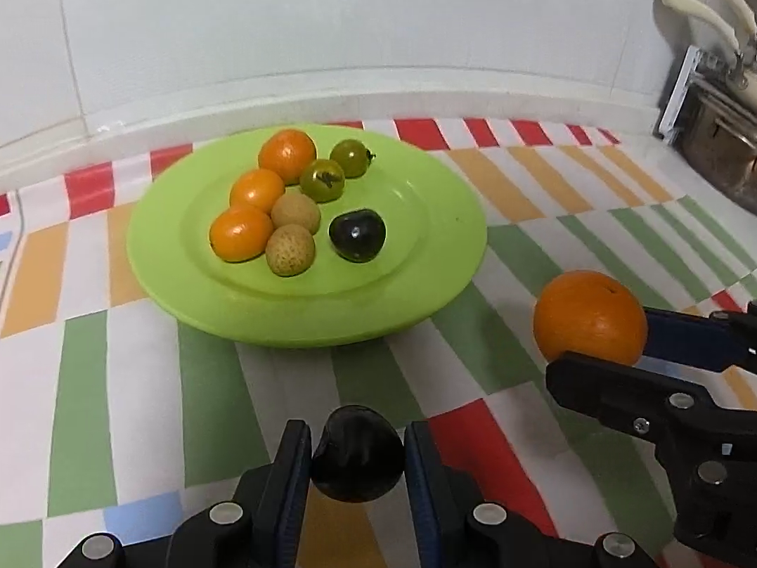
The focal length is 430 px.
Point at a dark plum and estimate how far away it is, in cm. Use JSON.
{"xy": [358, 458], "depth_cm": 11.4}
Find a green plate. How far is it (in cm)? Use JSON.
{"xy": [432, 283], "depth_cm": 22.0}
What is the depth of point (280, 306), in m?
0.209
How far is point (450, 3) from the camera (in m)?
0.298
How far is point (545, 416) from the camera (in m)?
0.189
